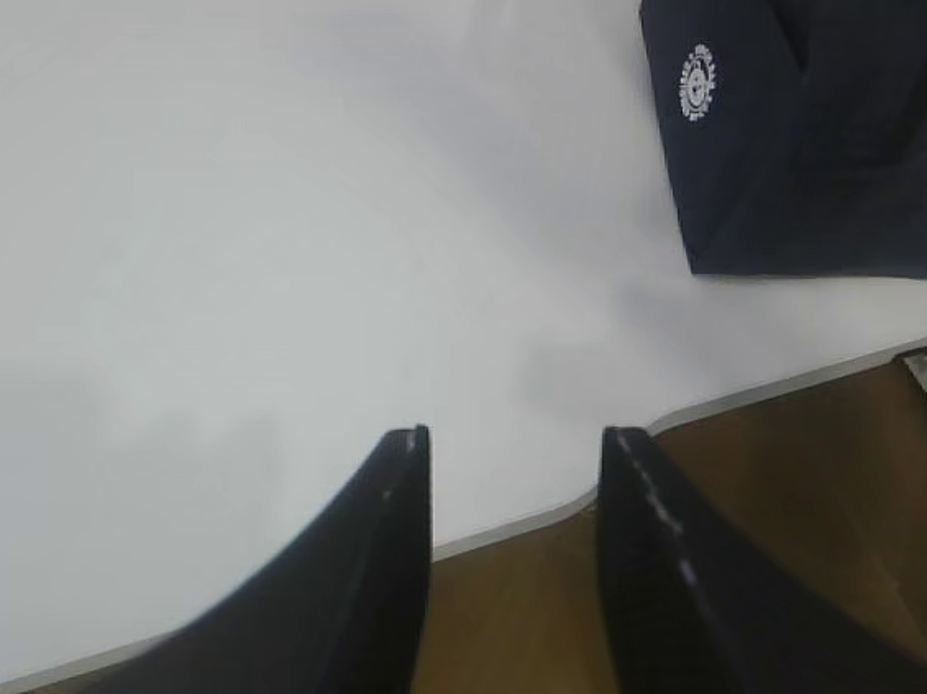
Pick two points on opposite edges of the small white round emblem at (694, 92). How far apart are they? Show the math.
Actual span ≈ 3.3 cm
Endpoints: (689, 120), (705, 46)
Span in pixels = √((705 - 689)² + (120 - 46)²) = 76 px
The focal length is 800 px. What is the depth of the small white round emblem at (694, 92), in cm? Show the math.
Depth = focal length · actual span / span in pixels = 800 · 3.3 / 76 = 34.7 cm
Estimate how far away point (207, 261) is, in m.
0.391
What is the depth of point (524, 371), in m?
0.354
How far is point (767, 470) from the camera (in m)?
1.065
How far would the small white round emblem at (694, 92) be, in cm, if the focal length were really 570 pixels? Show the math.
Depth = focal length · actual span / span in pixels = 570 · 3.3 / 76 = 24.8 cm
